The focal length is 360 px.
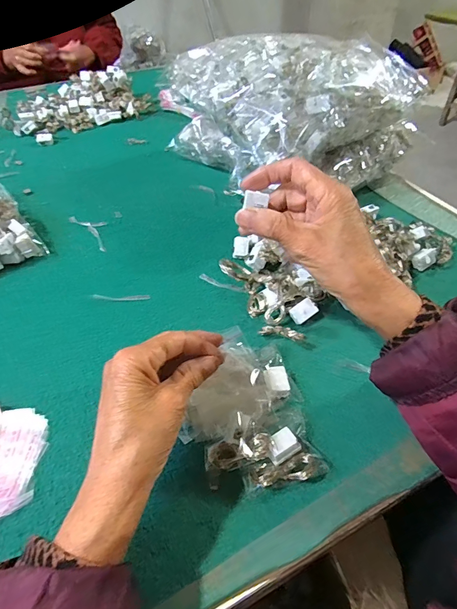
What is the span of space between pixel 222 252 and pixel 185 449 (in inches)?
10.06

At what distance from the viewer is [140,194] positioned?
23.22 inches

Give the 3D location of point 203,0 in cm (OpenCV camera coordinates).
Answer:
(-11.1, -134.0, 159.5)

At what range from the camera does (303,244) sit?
0.26 meters

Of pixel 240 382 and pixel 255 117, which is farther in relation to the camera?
pixel 255 117

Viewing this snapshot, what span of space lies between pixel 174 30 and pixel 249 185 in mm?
1826

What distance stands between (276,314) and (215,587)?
0.24 metres

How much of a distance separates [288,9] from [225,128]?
1.82 metres

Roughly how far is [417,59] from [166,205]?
230.4 cm

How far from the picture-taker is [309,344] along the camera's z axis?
1.239 feet

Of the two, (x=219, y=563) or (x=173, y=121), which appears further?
(x=173, y=121)

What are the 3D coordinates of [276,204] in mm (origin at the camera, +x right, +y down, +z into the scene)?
(40, -83, 299)

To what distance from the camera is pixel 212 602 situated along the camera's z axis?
24.0 cm

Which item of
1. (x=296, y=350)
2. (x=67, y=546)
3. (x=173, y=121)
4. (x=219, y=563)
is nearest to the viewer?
(x=67, y=546)

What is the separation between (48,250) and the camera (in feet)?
1.58

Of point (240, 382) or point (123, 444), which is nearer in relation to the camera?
point (123, 444)

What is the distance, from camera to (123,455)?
0.705ft

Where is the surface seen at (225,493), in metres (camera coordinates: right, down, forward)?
(-0.003, 0.148, 0.283)

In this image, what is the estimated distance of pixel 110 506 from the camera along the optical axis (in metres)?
0.20

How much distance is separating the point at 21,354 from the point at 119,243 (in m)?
0.19

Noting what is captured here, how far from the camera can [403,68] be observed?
0.50 meters

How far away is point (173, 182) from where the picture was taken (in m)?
0.62

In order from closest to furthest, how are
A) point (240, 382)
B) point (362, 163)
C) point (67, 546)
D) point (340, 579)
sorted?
point (67, 546) < point (240, 382) < point (362, 163) < point (340, 579)
